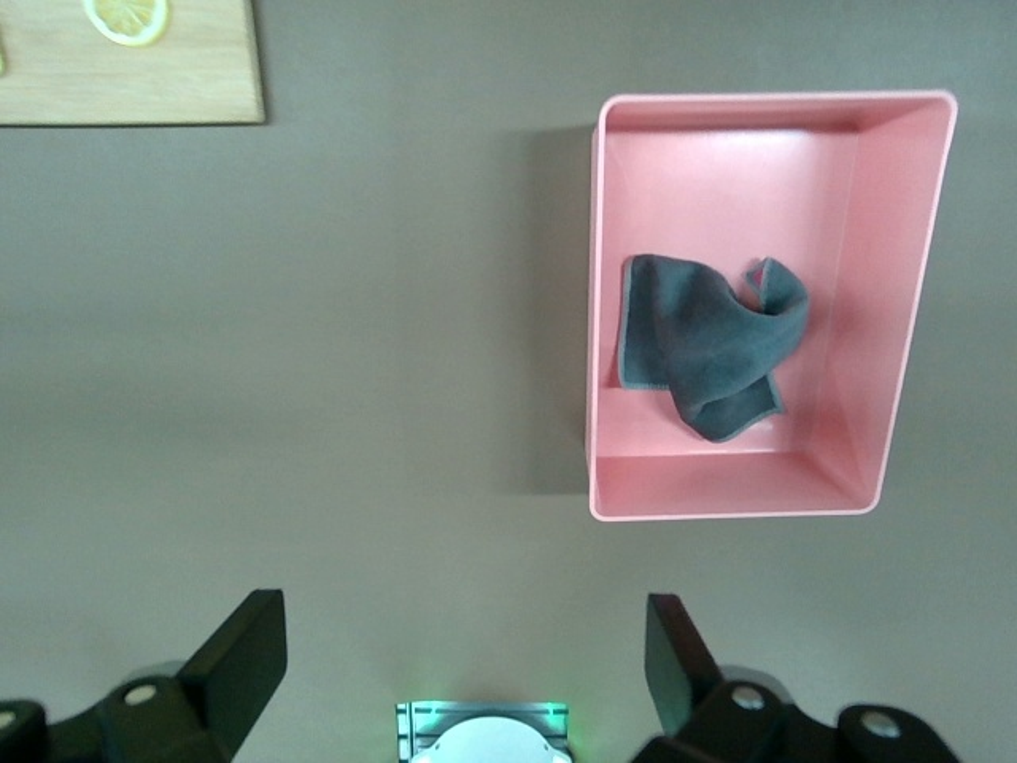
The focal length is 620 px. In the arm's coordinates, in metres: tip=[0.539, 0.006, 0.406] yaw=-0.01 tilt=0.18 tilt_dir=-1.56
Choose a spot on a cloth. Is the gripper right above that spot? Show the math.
Cloth: pixel (707, 340)
Going straight down, the gripper lands at: (493, 318)
Error right in the image ≈ 0.180 m
Error up in the image ≈ -0.014 m
Image right, in the arm's axes = (cos(yaw), sin(yaw)) = (cos(-0.01), sin(-0.01)) = (1.000, -0.010)
Image up, in the arm's axes = (-sin(yaw), cos(yaw)) = (0.010, 1.000)
Move = error right × image right + error up × image up = 0.180 × (1.000, -0.010) + (-0.014) × (0.010, 1.000) = (0.180, -0.016) m
Target = tip + move = (0.539, 0.006) + (0.180, -0.016) = (0.719, -0.010) m
Length of the move = √(0.180² + (-0.016)²) = 0.181 m
Lined up (within 0.02 m)? 0.181 ≥ 0.02, so no
